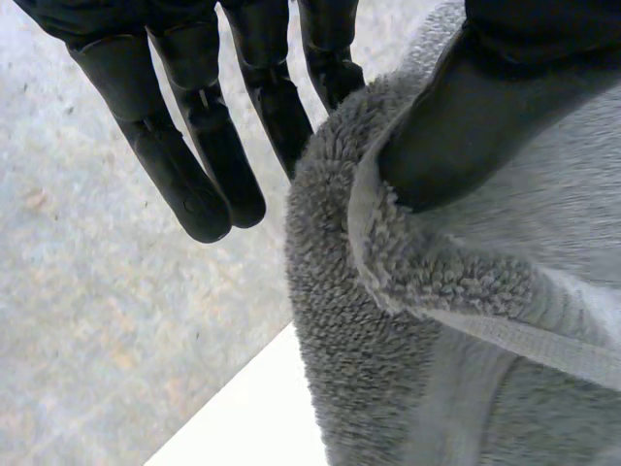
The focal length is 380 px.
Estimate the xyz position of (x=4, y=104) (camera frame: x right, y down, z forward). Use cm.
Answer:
(-42.4, -18.2, 52.1)

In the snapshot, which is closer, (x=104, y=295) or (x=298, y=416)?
(x=298, y=416)

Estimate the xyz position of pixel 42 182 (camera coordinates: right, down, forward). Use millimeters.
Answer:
(-385, -78, 540)

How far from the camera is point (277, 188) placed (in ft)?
2.282

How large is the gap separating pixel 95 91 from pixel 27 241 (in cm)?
24.0

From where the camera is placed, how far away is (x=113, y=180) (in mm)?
579

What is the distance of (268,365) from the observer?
61.5 cm

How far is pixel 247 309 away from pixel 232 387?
0.131m

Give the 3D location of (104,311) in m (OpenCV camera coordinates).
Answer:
(-0.314, 0.114, 0.573)

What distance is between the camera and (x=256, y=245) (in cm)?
67.7

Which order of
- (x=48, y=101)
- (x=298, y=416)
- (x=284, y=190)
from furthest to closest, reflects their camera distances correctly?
1. (x=284, y=190)
2. (x=48, y=101)
3. (x=298, y=416)

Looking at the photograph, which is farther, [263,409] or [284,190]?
[284,190]

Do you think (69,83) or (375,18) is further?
(375,18)

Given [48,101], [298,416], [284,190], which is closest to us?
[298,416]

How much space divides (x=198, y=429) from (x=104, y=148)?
0.453m

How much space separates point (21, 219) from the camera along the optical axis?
0.530 m

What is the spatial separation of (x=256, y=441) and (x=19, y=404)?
345 millimetres

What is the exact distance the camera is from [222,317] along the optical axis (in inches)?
25.57

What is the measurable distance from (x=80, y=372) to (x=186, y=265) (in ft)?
0.711

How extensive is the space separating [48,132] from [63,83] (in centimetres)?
7.7

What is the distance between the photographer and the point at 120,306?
1.913 ft

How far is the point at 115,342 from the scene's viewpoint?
579 millimetres

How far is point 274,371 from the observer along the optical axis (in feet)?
1.929
